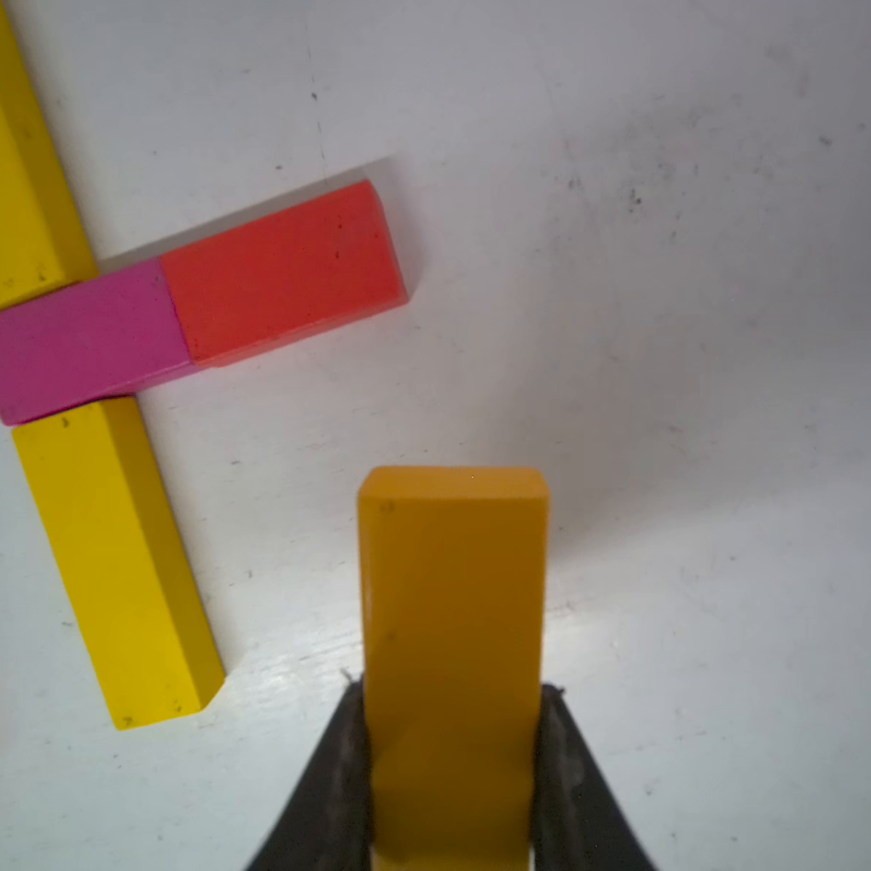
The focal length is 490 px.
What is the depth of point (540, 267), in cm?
14.2
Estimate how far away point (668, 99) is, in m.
0.14
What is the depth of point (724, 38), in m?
0.14
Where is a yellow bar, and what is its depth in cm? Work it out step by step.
Location: (83, 451)
Endpoints: (71, 409), (174, 717)
Apparent size = √((174 - 71)² + (717 - 409)²) = 325 px
Actual size ≈ 8.9 cm
Depth = focal length · actual size / apparent size = 490 · 8.9 / 325 = 13.4 cm
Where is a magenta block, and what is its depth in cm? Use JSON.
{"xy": [88, 342], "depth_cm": 13.5}
